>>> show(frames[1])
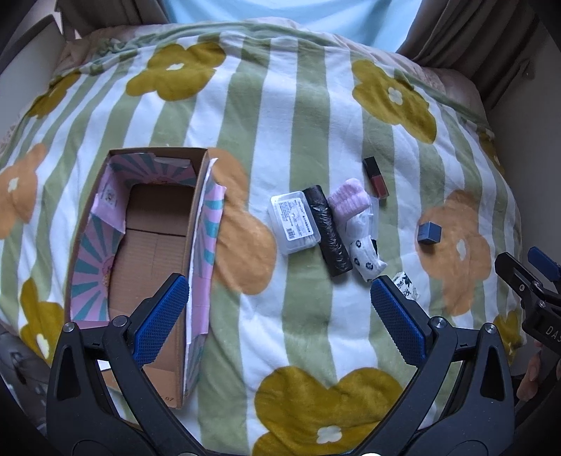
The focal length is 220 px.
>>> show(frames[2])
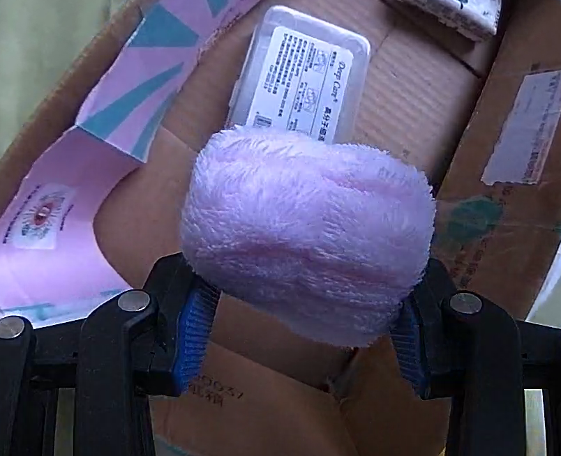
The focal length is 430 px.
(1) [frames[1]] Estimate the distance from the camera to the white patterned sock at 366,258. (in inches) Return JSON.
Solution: {"estimate_in": 12.1}
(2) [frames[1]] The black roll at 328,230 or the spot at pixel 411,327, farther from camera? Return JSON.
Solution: {"estimate": "black roll at 328,230"}
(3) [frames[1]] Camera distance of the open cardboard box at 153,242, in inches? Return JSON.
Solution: {"estimate_in": 11.8}
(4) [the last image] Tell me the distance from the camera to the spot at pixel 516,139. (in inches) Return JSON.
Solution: {"estimate_in": 7.2}
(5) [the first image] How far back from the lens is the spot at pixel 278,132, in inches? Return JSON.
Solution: {"estimate_in": 15.3}
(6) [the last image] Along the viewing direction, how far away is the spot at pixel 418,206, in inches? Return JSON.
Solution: {"estimate_in": 3.3}
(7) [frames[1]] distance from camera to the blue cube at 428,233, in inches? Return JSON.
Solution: {"estimate_in": 13.6}
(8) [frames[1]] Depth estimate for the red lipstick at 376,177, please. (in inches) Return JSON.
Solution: {"estimate_in": 14.6}
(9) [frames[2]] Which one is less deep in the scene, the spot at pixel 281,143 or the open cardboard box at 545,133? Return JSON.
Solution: {"estimate": "spot at pixel 281,143"}
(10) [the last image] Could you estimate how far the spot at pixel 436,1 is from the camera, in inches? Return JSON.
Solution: {"estimate_in": 8.2}
